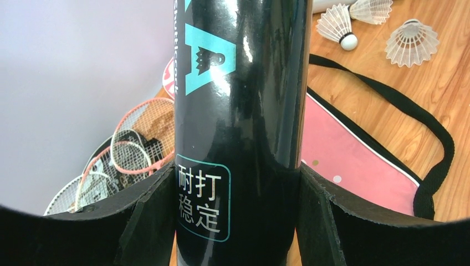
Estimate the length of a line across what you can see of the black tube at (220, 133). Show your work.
Physical span ≈ 5.4 cm
Edges: (175, 133), (301, 133)
Apparent span = 301 − 175 = 126 px
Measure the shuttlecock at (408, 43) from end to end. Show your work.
Physical span ≈ 6.2 cm
Edges: (395, 30), (426, 60)
Apparent span = √((426 − 395)² + (60 − 30)²) = 43 px
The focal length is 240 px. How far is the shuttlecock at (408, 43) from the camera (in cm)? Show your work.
Depth = focal length × physical span / apparent span = 240 × 6.2 / 43 = 34.6 cm
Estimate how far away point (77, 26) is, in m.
0.557
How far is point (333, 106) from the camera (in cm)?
37.8
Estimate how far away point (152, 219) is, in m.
0.091
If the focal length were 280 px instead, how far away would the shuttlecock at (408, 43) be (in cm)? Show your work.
Depth = focal length × physical span / apparent span = 280 × 6.2 / 43 = 40.4 cm
